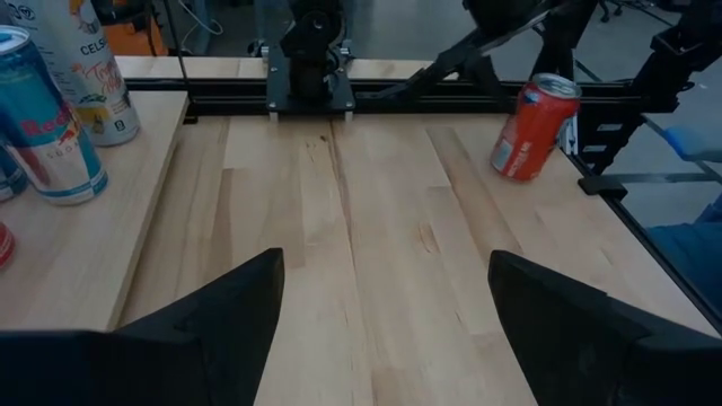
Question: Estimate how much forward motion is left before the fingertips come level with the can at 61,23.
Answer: 9.4 inches

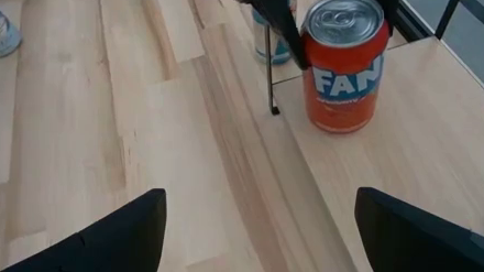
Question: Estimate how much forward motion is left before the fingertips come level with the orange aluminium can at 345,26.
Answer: 6.7 inches

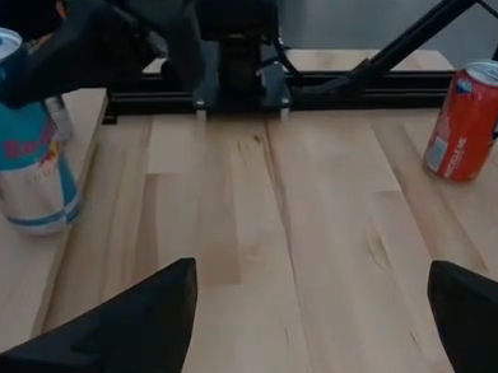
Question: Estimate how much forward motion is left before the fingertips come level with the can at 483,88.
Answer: 12.3 inches

